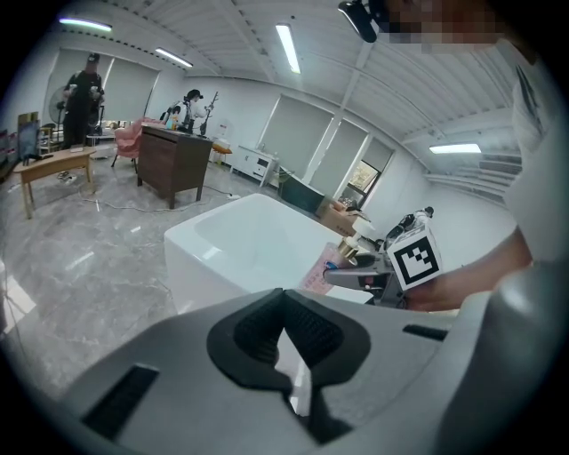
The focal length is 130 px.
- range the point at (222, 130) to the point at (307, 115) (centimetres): 253.3
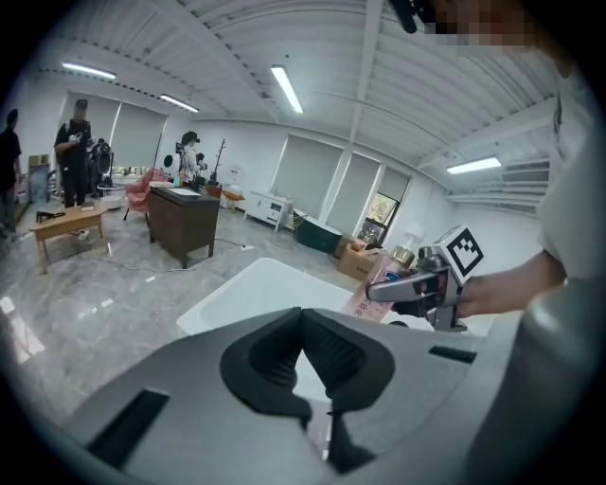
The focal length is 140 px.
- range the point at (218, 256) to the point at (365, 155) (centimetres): 401.9
